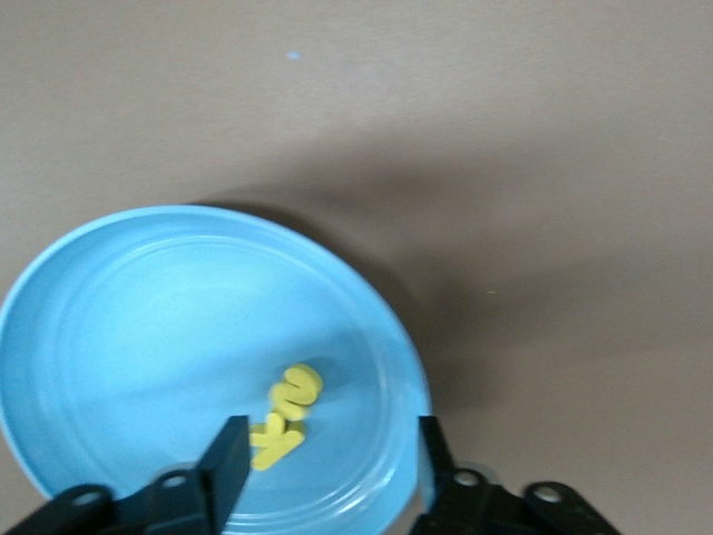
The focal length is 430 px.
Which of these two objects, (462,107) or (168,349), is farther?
(168,349)

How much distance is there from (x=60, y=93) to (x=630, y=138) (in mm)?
233

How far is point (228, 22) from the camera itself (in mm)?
166

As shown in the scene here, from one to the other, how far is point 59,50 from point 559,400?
0.268m

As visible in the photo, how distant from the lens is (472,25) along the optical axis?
0.534ft

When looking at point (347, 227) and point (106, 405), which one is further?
point (106, 405)

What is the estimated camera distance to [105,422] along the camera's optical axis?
214mm

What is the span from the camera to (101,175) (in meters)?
0.186

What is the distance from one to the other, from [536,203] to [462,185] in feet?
0.106

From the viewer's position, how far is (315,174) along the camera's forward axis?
182 mm

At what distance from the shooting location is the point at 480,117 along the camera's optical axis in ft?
0.566

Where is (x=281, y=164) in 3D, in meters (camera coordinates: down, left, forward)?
(-0.045, 0.033, 0.181)

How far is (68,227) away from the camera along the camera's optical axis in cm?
19.4

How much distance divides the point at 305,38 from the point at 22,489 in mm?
281

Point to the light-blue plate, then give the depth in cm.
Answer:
(134, 334), 20.2 cm

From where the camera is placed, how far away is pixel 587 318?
7.73 inches

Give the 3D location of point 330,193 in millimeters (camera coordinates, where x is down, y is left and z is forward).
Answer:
(-34, 13, 184)
